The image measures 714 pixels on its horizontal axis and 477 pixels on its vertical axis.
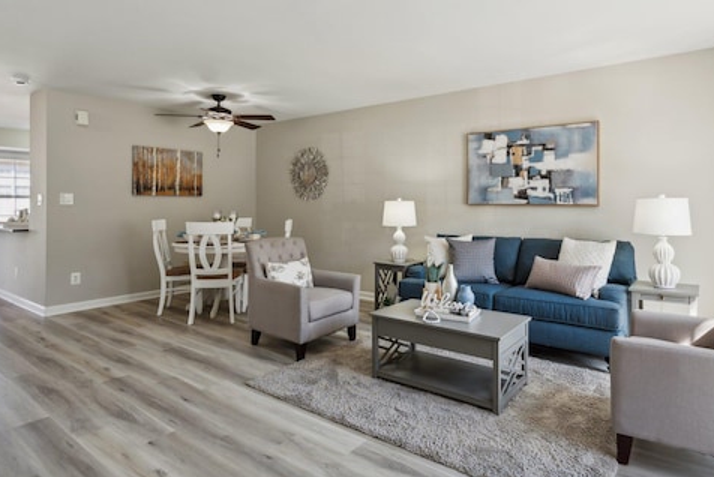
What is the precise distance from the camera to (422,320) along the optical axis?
2.92 m

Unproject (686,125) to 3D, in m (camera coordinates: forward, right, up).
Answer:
(3.55, 2.72, 0.93)

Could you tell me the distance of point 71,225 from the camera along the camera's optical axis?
5.17m

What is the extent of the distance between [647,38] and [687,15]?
15.9 inches

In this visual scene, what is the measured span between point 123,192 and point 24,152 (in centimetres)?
381

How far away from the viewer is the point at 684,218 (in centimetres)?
320

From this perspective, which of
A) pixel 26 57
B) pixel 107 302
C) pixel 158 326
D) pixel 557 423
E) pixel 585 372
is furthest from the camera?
pixel 107 302

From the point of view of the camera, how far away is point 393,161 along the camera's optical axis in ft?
17.7

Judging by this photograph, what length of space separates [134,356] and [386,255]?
2913 millimetres

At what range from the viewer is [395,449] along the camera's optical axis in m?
2.29

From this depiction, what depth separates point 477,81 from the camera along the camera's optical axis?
14.6ft

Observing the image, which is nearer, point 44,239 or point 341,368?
point 341,368

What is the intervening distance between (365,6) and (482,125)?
2.28m

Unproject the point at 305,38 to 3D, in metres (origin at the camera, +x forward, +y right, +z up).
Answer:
(3.33, -0.39, 1.51)

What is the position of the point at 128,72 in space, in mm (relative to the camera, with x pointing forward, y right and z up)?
(4268, -2154, 1573)

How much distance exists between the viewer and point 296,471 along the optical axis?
2118 millimetres

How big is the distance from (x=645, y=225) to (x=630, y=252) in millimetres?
460

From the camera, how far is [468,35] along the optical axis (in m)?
3.22

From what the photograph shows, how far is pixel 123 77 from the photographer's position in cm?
443

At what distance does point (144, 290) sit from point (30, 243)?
1313 mm

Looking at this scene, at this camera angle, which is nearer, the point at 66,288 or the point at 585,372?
the point at 585,372

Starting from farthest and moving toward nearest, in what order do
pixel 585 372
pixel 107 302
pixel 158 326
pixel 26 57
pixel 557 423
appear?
1. pixel 107 302
2. pixel 158 326
3. pixel 26 57
4. pixel 585 372
5. pixel 557 423

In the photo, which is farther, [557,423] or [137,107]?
[137,107]
